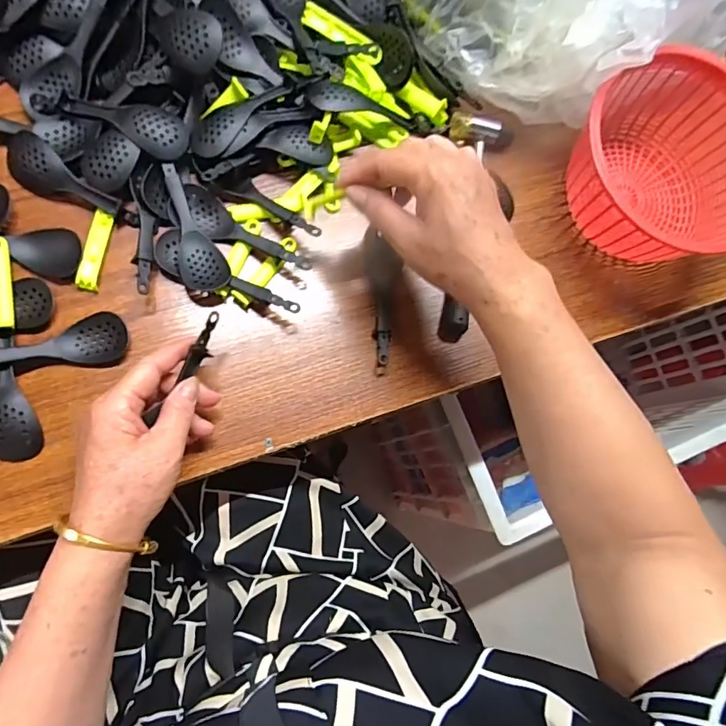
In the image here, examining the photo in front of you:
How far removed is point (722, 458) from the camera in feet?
3.846

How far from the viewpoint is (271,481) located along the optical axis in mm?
451

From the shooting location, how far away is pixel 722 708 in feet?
0.656

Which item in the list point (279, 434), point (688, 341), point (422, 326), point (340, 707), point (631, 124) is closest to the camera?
point (340, 707)

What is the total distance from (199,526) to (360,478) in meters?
0.681

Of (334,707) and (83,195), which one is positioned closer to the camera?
(334,707)

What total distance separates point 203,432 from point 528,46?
0.426 meters

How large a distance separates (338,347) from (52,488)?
26.1cm

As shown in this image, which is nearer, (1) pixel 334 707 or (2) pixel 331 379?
(1) pixel 334 707

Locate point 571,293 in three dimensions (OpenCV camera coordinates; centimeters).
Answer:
(19.6, -6.0, 49.2)

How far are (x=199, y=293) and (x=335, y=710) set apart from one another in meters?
0.327

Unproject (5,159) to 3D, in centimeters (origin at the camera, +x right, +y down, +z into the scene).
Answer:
(-30.1, -16.6, 40.0)

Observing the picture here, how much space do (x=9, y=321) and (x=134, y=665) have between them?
1.032 feet

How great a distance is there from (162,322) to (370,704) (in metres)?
0.322

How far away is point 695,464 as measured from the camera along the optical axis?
48.02 inches

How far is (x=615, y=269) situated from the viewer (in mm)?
510

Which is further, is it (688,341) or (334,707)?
(688,341)

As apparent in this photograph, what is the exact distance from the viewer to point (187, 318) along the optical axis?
40.4 cm

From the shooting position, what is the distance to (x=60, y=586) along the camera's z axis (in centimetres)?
25.8

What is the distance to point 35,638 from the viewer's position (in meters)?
0.245

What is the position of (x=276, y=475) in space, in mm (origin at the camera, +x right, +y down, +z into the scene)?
(-88, 115, 456)

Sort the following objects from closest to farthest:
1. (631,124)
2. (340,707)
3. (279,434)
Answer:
(340,707), (279,434), (631,124)

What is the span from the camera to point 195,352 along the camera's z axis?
1.151 ft
